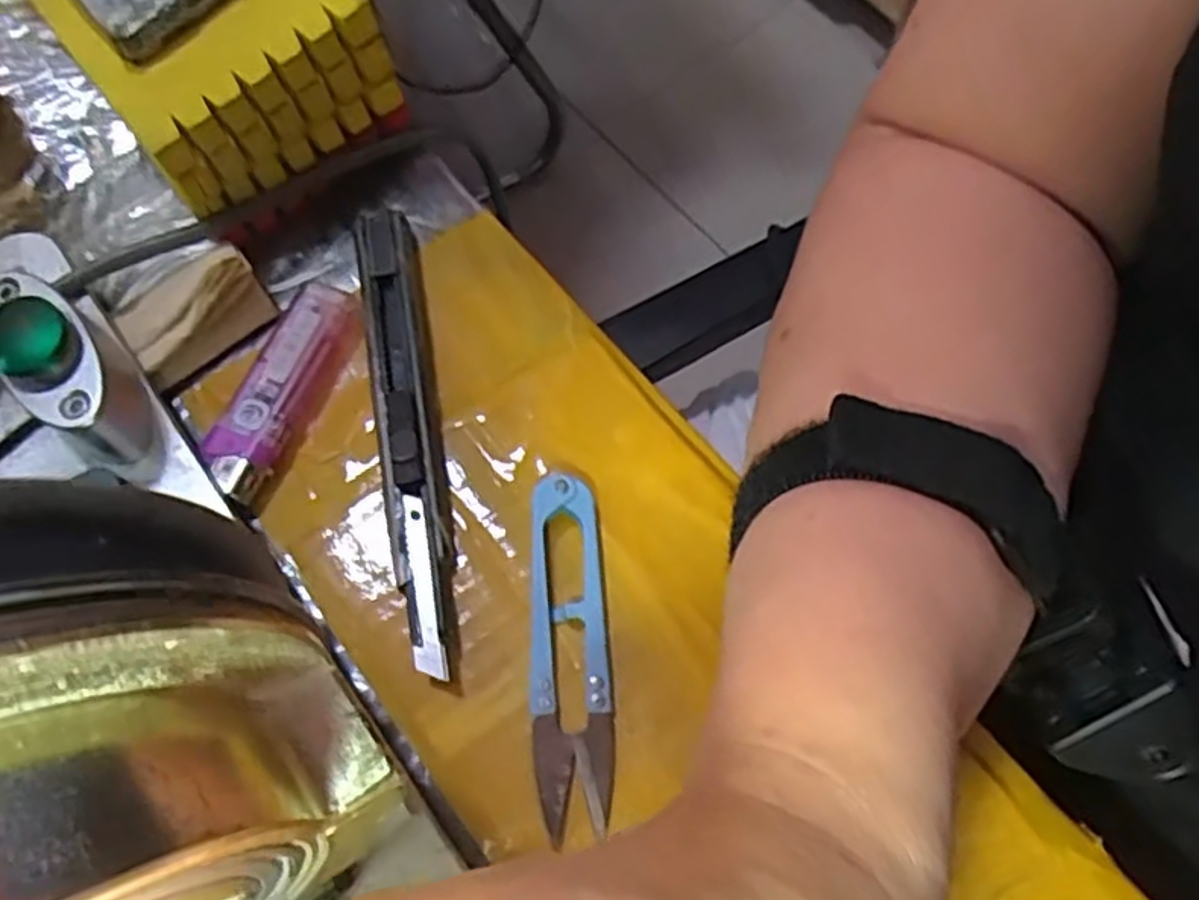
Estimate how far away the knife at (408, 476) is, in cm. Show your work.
Opposite edges: (381, 209), (440, 686)
True size across the line of sight ≈ 15.0 cm
Apparent size = √((440 - 381)² + (686 - 209)²) = 481 px
Focal length ≈ 880 px
Depth = focal length × true size / apparent size = 880 × 15.0 / 481 = 27.4 cm
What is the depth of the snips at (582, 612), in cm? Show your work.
Opposite edges: (546, 473), (563, 841)
True size across the line of sight ≈ 10.5 cm
Apparent size = √((563 - 546)² + (841 - 473)²) = 368 px
Depth = focal length × true size / apparent size = 880 × 10.5 / 368 = 25.1 cm
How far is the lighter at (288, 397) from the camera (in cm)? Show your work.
Opposite edges: (348, 292), (223, 494)
True size across the line of sight ≈ 7.7 cm
Apparent size = √((348 - 223)² + (494 - 292)²) = 238 px
Depth = focal length × true size / apparent size = 880 × 7.7 / 238 = 28.5 cm
